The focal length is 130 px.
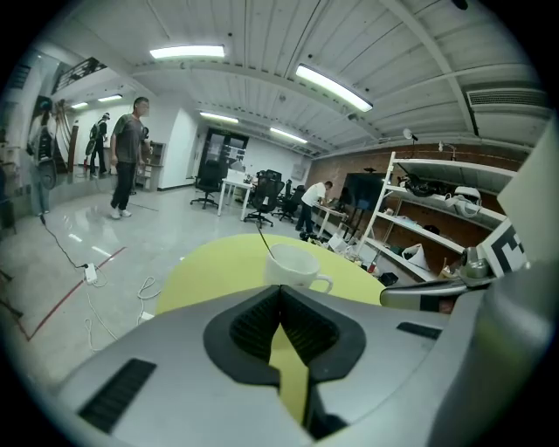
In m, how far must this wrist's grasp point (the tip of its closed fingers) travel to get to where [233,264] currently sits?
0.260

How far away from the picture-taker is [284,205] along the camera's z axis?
4292mm

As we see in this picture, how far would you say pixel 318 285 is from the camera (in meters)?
0.349

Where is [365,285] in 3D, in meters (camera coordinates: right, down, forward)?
(0.303, 0.222, 0.392)

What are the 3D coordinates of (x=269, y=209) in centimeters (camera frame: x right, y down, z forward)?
(-20.3, -27.3, 279.6)

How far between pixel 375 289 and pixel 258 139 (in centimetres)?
634.7

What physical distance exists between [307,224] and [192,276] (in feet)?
10.802

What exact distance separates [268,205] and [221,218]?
3.499 feet

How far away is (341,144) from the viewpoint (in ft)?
14.291

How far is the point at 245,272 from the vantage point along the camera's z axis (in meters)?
0.312

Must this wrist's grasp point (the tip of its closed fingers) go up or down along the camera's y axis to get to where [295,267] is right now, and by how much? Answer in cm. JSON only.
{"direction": "down", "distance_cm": 4.6}

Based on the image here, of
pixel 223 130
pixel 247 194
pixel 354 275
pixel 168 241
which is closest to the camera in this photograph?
pixel 354 275

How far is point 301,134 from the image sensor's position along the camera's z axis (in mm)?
4411

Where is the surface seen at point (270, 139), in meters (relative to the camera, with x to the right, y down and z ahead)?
(-0.375, -3.589, 5.204)

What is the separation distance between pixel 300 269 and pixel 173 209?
3.146 meters

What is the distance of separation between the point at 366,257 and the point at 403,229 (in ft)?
3.118

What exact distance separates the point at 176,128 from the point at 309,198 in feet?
14.861

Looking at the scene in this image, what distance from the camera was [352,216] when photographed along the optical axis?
9.291 feet

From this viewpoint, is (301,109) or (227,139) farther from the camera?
(227,139)

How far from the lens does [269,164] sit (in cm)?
561.1

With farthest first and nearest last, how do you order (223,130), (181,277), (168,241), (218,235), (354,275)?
(223,130), (218,235), (168,241), (354,275), (181,277)

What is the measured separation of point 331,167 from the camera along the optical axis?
4664 millimetres

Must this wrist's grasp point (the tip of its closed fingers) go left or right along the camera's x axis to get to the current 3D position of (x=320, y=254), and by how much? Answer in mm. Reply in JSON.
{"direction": "right", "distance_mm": 176}

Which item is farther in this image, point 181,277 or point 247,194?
point 247,194

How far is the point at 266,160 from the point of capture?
218.03 inches

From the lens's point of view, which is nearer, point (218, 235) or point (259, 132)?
point (218, 235)

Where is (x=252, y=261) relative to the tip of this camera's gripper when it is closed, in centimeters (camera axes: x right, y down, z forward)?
(-8.3, 6.1, 25.9)
